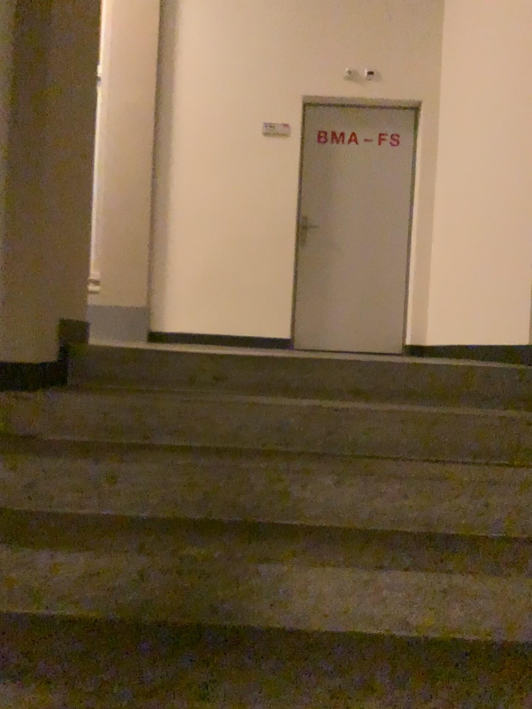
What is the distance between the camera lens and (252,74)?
15.6ft

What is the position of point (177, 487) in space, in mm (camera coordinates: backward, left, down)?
(-1727, 254, 408)

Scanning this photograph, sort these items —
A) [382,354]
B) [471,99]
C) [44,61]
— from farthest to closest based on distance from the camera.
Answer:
1. [471,99]
2. [382,354]
3. [44,61]

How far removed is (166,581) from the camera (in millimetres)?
1452

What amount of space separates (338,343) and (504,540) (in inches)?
129

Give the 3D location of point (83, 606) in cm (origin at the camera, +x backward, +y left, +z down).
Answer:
(-143, 44, 62)

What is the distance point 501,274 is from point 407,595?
7.59ft

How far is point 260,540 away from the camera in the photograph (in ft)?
5.05

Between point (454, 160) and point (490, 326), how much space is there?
4.60ft

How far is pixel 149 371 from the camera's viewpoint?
2.35 m

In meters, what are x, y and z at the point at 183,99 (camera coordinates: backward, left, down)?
(-4.73, 0.65, -1.96)

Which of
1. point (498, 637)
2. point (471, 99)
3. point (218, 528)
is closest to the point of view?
point (498, 637)

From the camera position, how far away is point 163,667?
1.23m

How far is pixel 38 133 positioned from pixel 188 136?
2.86 m

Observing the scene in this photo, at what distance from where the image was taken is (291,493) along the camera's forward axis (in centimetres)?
171

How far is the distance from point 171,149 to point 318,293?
5.37ft

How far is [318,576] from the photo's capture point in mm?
1449

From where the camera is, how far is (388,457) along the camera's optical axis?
6.28 ft

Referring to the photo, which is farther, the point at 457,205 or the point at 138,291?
the point at 138,291

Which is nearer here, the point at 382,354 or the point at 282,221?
the point at 382,354

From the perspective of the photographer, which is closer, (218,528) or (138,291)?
(218,528)

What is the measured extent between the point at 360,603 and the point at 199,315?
3.53m

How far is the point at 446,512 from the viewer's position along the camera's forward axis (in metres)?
1.71
